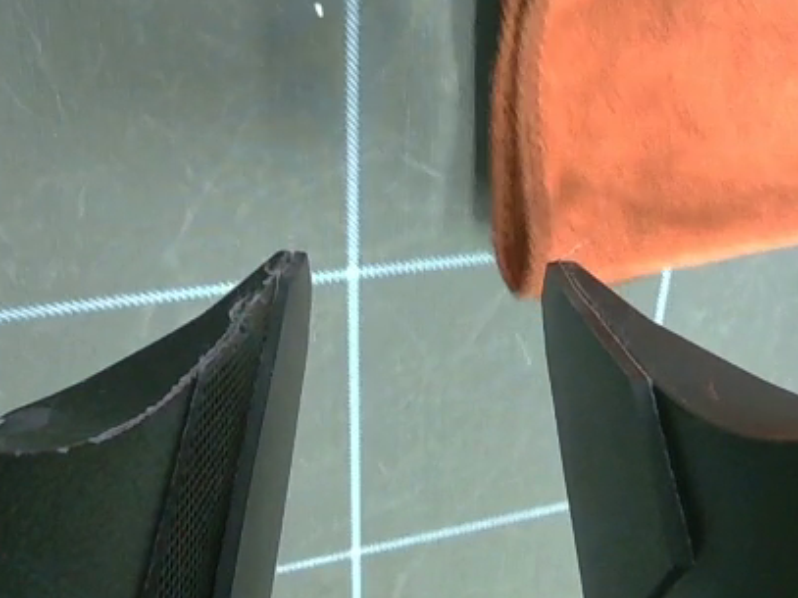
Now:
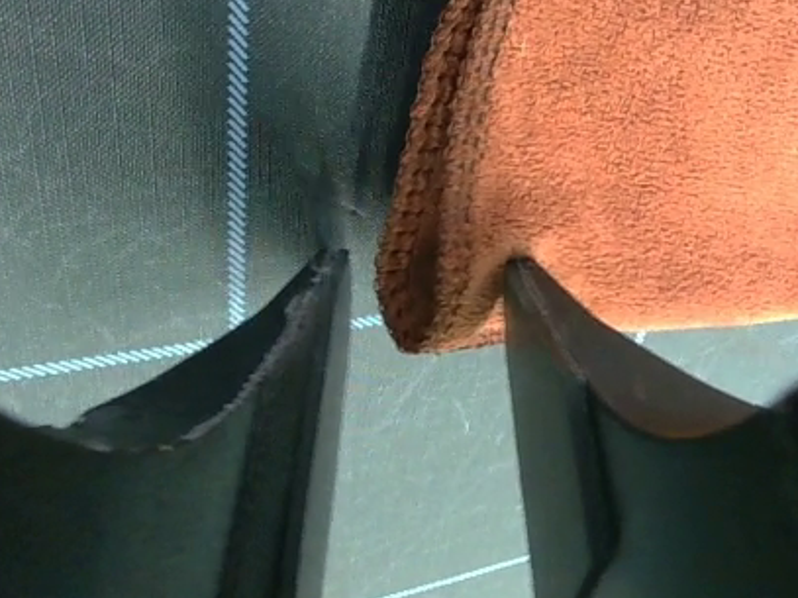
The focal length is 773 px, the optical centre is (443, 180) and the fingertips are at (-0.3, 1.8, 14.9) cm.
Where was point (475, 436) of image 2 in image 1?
[536, 370]
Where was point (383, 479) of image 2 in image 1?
[464, 405]
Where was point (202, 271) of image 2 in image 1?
[333, 217]
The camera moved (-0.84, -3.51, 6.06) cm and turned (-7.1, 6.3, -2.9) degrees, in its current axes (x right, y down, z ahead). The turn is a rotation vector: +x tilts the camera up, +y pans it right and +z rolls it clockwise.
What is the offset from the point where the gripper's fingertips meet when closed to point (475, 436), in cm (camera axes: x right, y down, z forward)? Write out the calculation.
Match in image 1: (536, 370)
Lens distortion: small
With the camera's turn undone = (536, 370) rotated by (7.1, -6.3, 2.9) degrees = (442, 272)
Disparity in y = 272 − 436 = -164 px
Pixels from centre = 272 − 180 = 92 px
Depth = (focal length × move down − pixels from centre × move ahead) / disparity = (773 × (-3.51) − 92 × 6.06) / (-164) = (-2713.23 − 557.52) / (-164) = -3270.75 / (-164) = 19.9 cm
Right of the camera = (x − centre x) × depth / focal length = (475 − 443) × 19.9 / 773 = 0.8 cm
Down from the camera = (y − centre y) × depth / focal length = (436 − 180) × 19.9 / 773 = 6.6 cm
From the fingertips = (right, down, depth) − fingertips = (0.8, 6.6, 19.9) − (-0.3, 1.8, 14.9) = (1.1, 4.8, 5.0) cm
Would closing now pinch that exact spot? no
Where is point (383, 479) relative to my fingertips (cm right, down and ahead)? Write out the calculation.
Match in image 1: (464, 405)
Lens distortion: small
With the camera's turn undone = (464, 405) rotated by (7.1, -6.3, 2.9) degrees = (371, 303)
Disparity in y = 303 − 479 = -176 px
Pixels from centre = 303 − 180 = 123 px
Depth = (focal length × move down − pixels from centre × move ahead) / disparity = (773 × (-3.51) − 123 × 6.06) / (-176) = (-2713.23 − 745.38) / (-176) = -3458.61 / (-176) = 19.7 cm
Right of the camera = (x − centre x) × depth / focal length = (383 − 443) × 19.7 / 773 = -1.5 cm
Down from the camera = (y − centre y) × depth / focal length = (479 − 180) × 19.7 / 773 = 7.6 cm
From the fingertips = (right, down, depth) − fingertips = (-1.5, 7.6, 19.7) − (-0.3, 1.8, 14.9) = (-1.2, 5.8, 4.8) cm
Would closing now pinch that exact spot? no
